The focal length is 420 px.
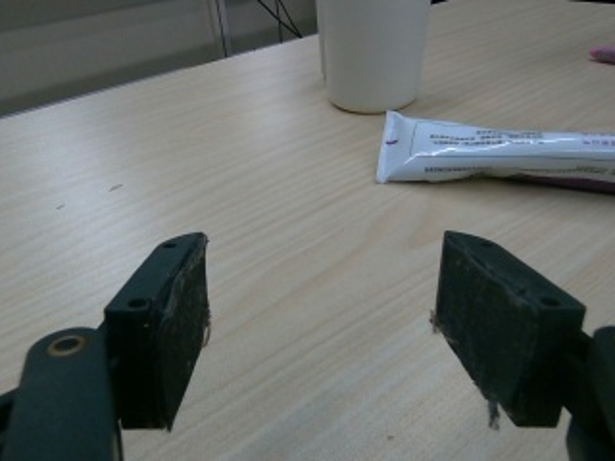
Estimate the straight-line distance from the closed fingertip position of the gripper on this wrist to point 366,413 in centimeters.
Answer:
5.6

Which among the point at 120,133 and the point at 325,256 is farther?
the point at 120,133

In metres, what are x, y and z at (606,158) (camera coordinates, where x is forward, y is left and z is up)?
(0.195, -0.136, 0.033)

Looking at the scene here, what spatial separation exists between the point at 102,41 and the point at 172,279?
154.4 cm

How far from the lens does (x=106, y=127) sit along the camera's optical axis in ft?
1.055

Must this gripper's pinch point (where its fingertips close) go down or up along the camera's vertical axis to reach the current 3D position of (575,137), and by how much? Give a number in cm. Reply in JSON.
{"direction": "up", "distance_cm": 5.0}

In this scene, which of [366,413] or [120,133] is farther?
[120,133]

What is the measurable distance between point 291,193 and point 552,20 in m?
0.456

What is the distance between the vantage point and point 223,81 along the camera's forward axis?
0.396m

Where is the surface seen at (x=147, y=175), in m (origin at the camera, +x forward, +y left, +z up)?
(0.255, 0.101, 0.034)

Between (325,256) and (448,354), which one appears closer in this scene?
(448,354)

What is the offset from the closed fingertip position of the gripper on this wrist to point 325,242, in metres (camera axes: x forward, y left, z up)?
(0.084, -0.003, 0.001)

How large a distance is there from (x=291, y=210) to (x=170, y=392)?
0.498 feet

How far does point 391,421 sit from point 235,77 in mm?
355

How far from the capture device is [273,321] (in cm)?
16.1

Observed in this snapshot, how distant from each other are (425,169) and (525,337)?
16.4 cm

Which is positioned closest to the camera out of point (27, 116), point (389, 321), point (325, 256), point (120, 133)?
point (389, 321)

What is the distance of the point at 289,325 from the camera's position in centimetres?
15.9

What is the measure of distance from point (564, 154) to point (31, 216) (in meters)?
0.280

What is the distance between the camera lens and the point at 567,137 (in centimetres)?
20.2

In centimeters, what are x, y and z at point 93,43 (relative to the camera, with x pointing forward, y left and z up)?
(131.3, 69.8, 61.1)

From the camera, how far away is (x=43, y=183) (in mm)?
256

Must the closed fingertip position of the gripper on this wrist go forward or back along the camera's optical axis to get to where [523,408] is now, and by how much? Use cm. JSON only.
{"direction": "back", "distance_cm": 3.9}

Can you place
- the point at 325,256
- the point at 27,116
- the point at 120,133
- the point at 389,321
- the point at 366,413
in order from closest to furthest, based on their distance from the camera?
the point at 366,413, the point at 389,321, the point at 325,256, the point at 120,133, the point at 27,116

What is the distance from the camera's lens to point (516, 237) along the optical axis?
19.3 cm

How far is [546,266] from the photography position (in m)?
0.178

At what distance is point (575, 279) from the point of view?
0.560 ft
